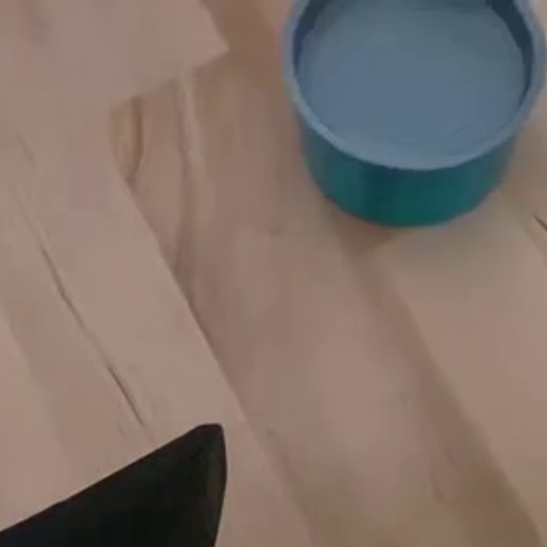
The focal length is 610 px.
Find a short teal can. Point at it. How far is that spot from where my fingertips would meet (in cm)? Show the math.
Where the fingertips would meet: pixel (423, 447), depth ≈ 10.9 cm
Short teal can: pixel (412, 72), depth ≈ 15.5 cm
Forward = object depth − fingertip depth = 15.5 − 10.9 = 4.6 cm
Right of the fingertips ≈ 0.2 cm
Down from the fingertips ≈ -8.8 cm
Distance = √(forward² + right² + down²) = √(4.6² + 0.2² + (-8.8)²) = 9.9 cm
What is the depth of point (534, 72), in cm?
14.6
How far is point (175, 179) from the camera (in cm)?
17.7
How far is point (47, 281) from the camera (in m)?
0.170
